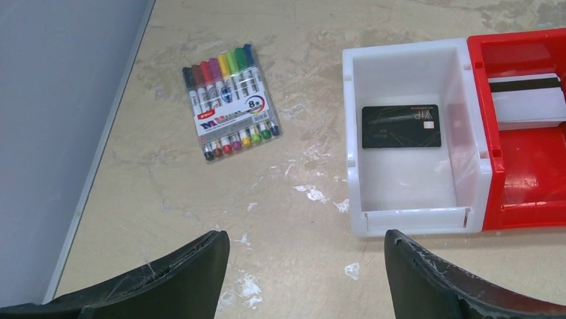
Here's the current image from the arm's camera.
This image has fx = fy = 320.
Say the red bin at <563, 180> is blown rightward. Does it drift toward the middle or the edge of the image?
the edge
Scanning the photo from its right edge to its left, does the centre come before or after the white bin at <417, 187>?
after
If the wrist camera were remounted upside down, on which side of the gripper would the black card at <404, 125> show up in its photos, right or left?
left
